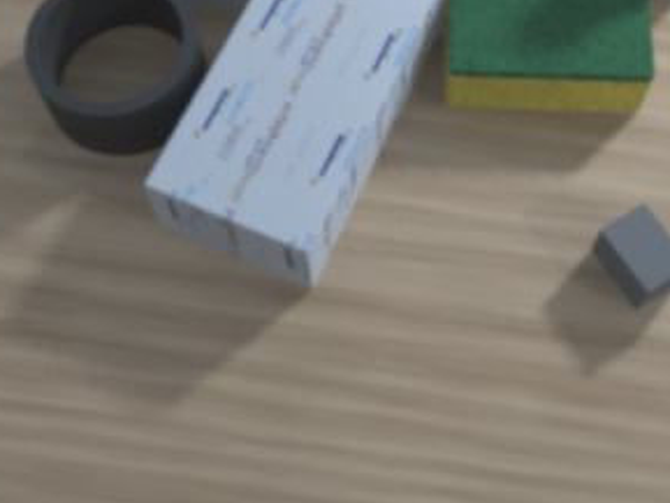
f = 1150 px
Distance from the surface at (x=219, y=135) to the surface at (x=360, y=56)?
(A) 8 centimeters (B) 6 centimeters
(A)

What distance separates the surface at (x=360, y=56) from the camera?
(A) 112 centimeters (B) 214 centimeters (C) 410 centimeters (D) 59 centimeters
(D)

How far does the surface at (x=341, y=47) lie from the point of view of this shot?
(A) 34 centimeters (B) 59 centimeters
(B)

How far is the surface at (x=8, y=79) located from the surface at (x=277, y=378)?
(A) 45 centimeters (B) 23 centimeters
(B)

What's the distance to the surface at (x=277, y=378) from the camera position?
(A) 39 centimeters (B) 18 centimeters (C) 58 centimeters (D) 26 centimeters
(C)

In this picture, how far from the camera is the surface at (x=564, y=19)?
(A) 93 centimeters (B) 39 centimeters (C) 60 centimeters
(C)

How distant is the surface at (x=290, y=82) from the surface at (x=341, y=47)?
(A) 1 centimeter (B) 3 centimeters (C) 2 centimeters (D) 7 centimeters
(B)

